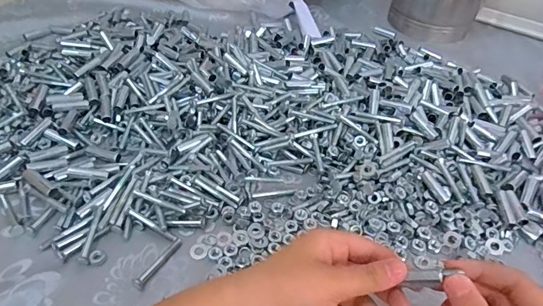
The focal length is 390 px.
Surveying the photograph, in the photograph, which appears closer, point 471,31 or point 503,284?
point 503,284

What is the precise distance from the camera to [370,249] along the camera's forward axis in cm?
28.6

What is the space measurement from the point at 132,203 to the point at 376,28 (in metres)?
0.54

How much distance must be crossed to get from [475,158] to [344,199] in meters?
0.17

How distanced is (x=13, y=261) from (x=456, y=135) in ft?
1.56

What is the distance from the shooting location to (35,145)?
425 millimetres

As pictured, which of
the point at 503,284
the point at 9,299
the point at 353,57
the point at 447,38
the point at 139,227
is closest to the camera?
the point at 503,284

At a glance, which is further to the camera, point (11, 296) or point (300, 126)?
point (300, 126)

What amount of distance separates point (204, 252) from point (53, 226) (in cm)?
14.2

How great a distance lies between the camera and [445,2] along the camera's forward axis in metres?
0.67

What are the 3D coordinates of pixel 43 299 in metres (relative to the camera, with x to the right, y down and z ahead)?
(-0.186, 0.120, 0.319)

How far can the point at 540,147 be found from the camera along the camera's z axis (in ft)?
1.57

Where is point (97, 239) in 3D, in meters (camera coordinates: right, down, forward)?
(-0.160, 0.079, 0.358)

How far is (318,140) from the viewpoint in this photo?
0.46 metres

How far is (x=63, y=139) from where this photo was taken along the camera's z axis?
434 millimetres

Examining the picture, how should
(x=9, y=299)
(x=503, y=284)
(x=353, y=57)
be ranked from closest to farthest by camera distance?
(x=503, y=284), (x=9, y=299), (x=353, y=57)

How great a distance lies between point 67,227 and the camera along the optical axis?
36.2 centimetres

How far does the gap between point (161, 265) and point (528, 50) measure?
0.71 meters

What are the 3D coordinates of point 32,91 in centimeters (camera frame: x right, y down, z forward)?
(-29.2, -7.5, 47.5)

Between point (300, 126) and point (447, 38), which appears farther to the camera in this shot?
point (447, 38)

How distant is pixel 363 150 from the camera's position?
44.5 centimetres

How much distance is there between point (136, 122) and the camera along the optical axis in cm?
46.4

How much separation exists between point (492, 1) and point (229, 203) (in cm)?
72.0
